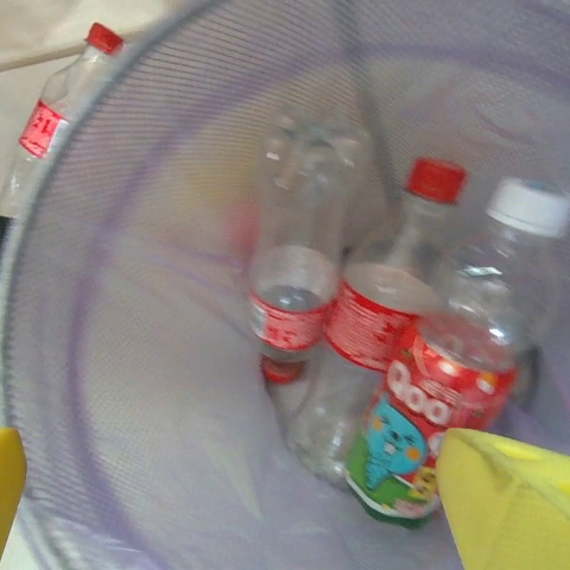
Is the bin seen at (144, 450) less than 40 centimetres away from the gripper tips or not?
Yes

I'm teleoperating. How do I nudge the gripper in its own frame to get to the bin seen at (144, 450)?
4.3 centimetres left, 10.7 centimetres down, 10.2 centimetres forward

